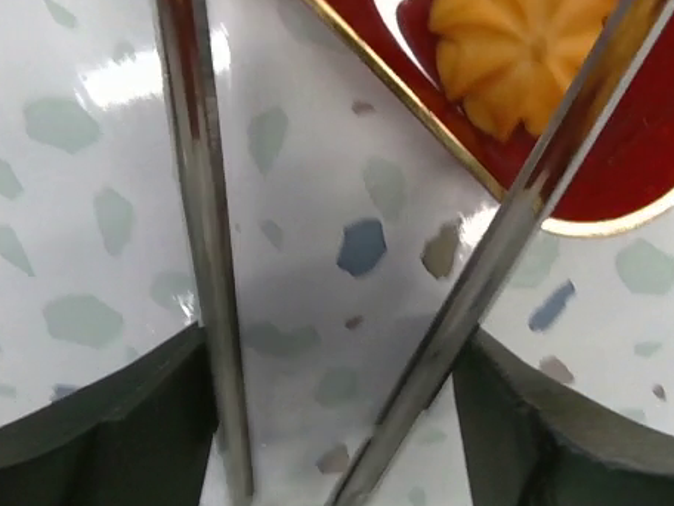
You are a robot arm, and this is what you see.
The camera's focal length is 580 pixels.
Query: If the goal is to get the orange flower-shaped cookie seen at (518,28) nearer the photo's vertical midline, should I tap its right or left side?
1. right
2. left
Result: 1
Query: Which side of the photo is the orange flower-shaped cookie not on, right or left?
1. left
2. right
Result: 1
